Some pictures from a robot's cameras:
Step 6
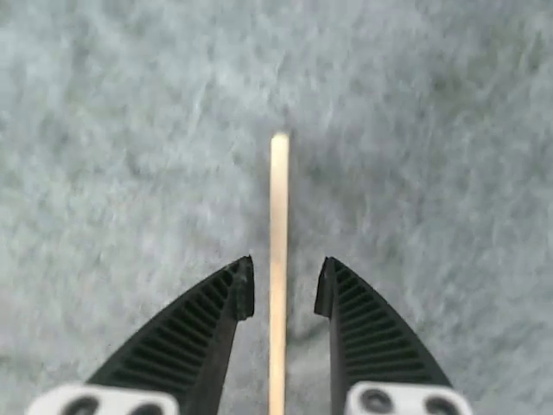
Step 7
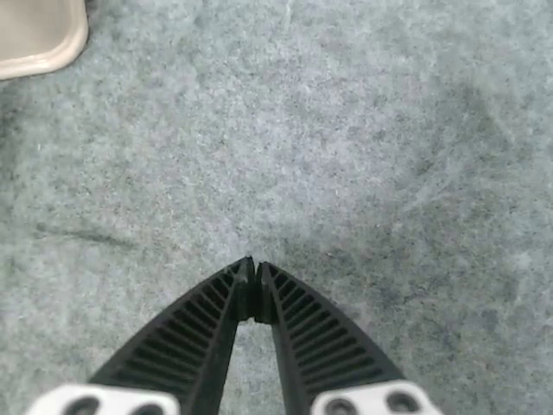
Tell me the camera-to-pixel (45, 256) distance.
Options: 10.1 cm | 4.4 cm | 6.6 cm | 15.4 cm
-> 15.4 cm
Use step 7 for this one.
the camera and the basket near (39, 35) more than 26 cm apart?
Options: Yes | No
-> No
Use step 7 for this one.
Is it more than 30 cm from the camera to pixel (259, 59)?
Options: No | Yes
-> No
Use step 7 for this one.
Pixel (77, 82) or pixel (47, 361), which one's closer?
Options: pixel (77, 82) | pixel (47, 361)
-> pixel (47, 361)
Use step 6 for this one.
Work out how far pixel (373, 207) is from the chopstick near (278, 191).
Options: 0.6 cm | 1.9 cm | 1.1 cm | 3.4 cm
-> 3.4 cm
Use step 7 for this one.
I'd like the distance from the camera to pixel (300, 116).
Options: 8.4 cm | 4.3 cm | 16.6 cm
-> 16.6 cm
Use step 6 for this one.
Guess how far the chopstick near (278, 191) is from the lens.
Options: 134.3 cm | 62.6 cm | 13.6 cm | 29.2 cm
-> 13.6 cm
